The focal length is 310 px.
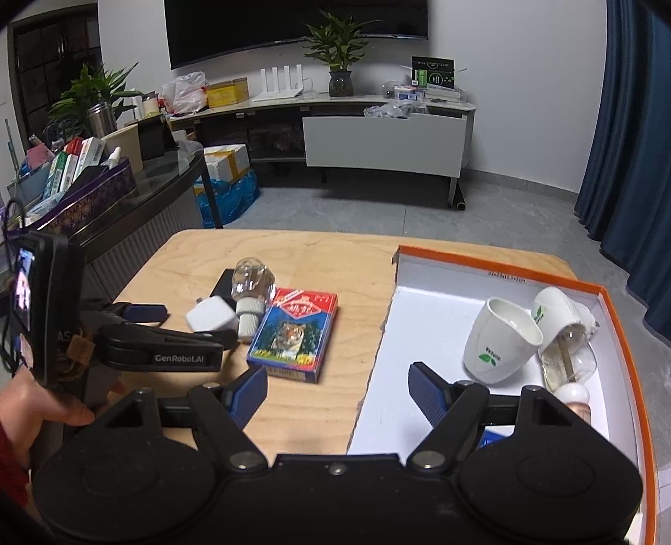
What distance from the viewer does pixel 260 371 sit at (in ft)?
0.410

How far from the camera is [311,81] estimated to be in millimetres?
1270

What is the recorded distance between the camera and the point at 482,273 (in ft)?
0.893

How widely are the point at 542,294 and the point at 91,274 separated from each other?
0.616 m

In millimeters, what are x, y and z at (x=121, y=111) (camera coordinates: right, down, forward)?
(-596, -504, 592)

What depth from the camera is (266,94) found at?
4.185ft

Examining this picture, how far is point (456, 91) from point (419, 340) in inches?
50.91

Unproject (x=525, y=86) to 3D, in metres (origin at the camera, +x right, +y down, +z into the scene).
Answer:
(0.884, -0.981, 1.028)

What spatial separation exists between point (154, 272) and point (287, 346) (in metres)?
0.241

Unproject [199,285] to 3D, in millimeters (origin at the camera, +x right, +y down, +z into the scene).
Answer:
(-159, -11, 333)

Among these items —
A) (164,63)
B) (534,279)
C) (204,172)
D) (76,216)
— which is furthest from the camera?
(164,63)

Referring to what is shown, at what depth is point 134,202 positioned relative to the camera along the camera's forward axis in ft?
1.334

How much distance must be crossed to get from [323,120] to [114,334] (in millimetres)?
1080

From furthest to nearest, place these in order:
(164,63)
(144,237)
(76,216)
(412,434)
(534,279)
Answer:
(164,63), (144,237), (76,216), (534,279), (412,434)

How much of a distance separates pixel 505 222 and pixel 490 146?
18.74 inches

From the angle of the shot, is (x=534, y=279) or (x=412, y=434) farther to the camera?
(x=534, y=279)

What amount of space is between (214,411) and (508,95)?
164.6cm

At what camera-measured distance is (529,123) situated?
1.151 metres

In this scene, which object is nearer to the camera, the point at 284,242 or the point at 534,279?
the point at 534,279

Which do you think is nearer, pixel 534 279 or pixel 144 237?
pixel 534 279

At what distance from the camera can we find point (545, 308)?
225 millimetres

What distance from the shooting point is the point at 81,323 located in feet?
0.455

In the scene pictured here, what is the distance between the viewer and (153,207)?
42.0 cm
